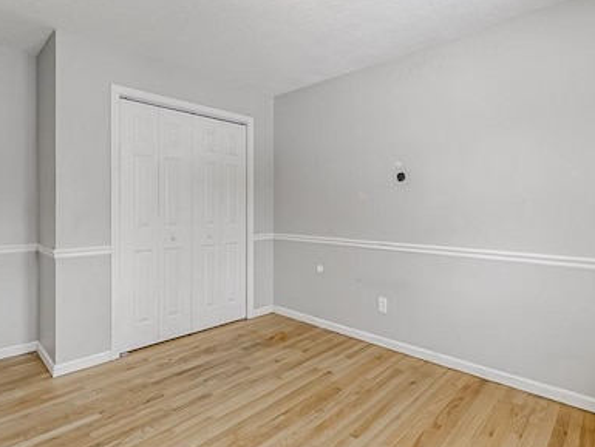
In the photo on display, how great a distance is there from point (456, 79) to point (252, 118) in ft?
6.97

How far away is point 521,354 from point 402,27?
2.37 meters

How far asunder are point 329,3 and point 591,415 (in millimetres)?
2908

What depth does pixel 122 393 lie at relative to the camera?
8.32 ft

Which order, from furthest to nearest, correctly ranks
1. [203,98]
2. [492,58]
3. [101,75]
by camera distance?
[203,98]
[101,75]
[492,58]

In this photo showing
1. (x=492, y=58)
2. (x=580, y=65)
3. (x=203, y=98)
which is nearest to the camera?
(x=580, y=65)

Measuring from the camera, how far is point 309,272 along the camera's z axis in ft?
12.6

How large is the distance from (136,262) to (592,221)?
131 inches

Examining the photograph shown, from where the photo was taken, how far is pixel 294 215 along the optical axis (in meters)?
3.96

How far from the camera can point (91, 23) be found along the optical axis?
256 cm

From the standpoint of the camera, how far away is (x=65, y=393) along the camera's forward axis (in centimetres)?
256

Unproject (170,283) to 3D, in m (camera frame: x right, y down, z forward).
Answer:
(-1.12, 0.53, 3.45)

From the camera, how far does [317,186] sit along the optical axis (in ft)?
12.1

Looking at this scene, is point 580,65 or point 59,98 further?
point 59,98

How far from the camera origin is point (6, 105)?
3055mm

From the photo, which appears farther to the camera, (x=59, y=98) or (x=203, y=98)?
(x=203, y=98)

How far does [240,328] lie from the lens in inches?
147

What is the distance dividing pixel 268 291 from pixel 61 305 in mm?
1953

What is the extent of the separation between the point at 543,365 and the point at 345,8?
2.61m

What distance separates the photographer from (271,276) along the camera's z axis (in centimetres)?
421

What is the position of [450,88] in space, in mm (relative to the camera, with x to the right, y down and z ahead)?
(1173, -1028, 2631)

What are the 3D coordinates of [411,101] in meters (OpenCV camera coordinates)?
(0.95, -1.01, 2.87)

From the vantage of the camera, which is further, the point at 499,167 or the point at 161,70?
the point at 161,70
